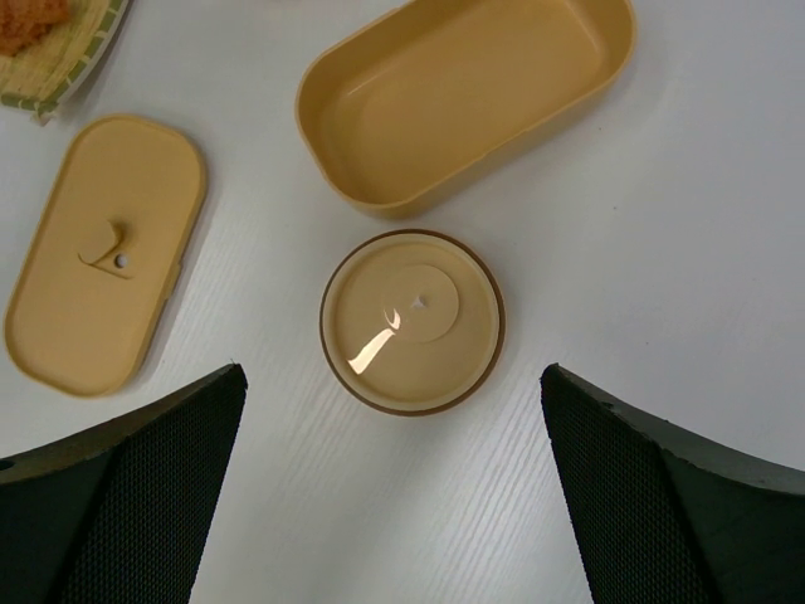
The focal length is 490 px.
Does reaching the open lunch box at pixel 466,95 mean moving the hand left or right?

right

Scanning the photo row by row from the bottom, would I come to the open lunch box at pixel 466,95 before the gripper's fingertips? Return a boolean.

false

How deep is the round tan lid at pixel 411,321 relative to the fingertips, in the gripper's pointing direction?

roughly 101 mm

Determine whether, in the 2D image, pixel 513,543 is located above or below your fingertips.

below

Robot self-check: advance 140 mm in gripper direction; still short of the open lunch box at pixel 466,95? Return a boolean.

true

